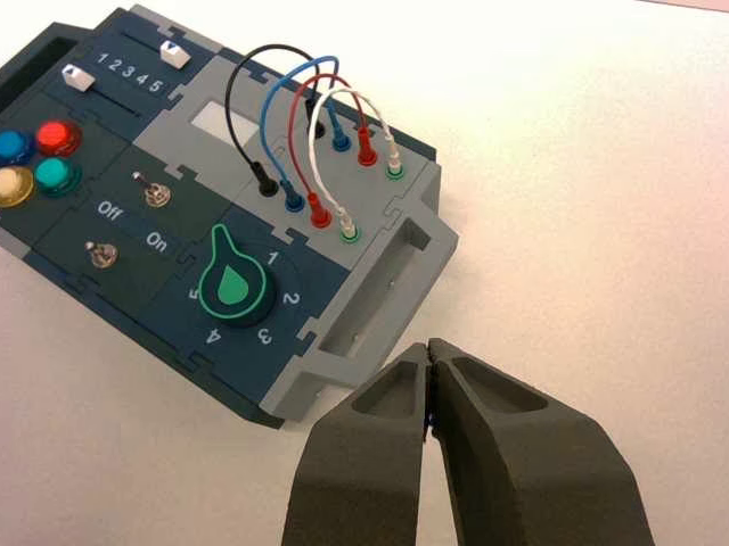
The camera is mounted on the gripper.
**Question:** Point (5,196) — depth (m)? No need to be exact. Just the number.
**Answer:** 0.36

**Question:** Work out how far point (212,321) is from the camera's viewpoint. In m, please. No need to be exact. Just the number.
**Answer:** 0.31

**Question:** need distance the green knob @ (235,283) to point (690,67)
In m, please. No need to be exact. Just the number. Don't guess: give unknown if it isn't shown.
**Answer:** 0.46

